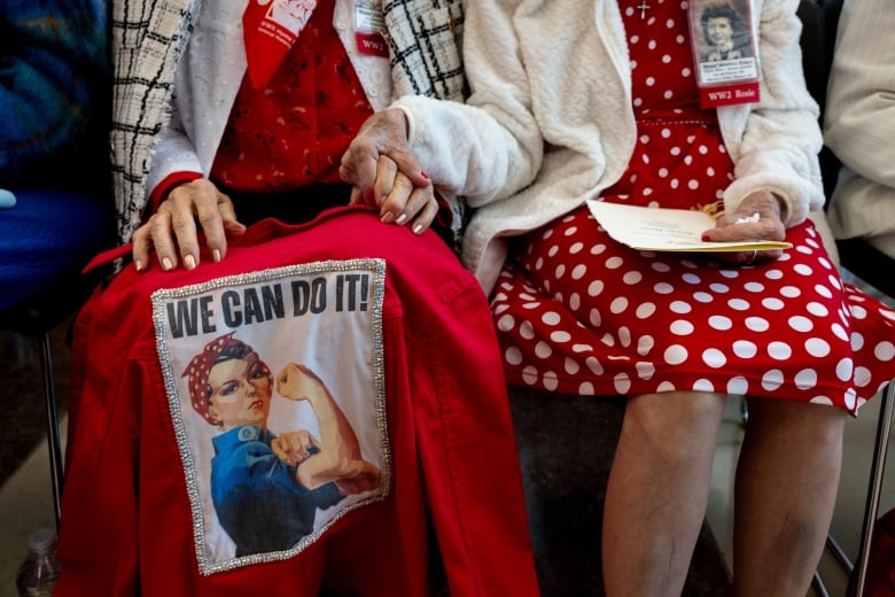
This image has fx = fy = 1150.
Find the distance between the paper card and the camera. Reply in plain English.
Roughly 120 centimetres from the viewpoint.
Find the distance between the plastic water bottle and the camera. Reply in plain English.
Roughly 131 centimetres from the viewpoint.
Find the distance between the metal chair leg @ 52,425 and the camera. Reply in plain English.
Roughly 130 centimetres from the viewpoint.
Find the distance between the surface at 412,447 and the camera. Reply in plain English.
Roughly 110 centimetres from the viewpoint.
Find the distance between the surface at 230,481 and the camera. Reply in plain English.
Roughly 109 centimetres from the viewpoint.
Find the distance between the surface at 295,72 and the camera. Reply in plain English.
Roughly 129 centimetres from the viewpoint.
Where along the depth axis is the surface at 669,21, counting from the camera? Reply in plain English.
About 134 centimetres.
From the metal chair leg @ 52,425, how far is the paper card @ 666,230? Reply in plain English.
Just about 71 centimetres.
